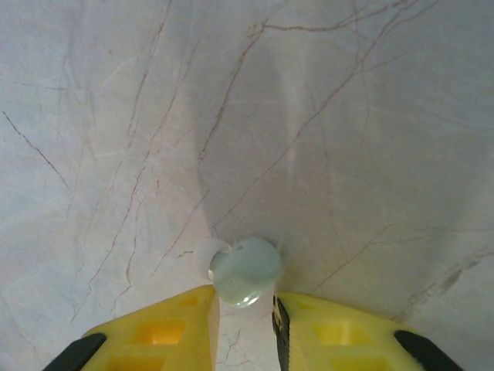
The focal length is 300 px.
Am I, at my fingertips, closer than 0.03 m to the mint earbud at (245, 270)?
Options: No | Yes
Yes
